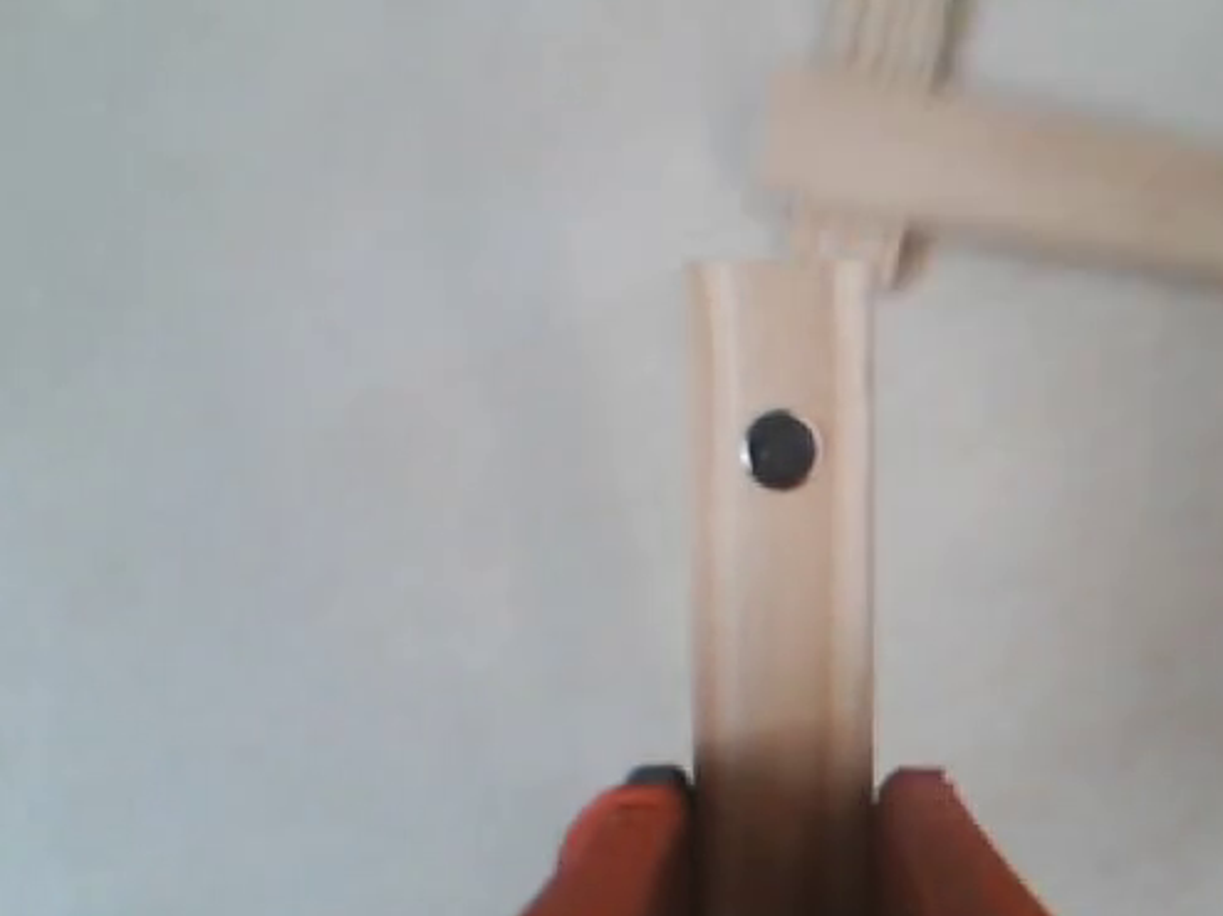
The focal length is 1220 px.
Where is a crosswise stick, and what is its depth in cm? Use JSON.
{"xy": [1095, 214], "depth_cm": 18.6}
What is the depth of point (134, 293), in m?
0.18
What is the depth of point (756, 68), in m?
0.19
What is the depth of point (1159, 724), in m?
0.19
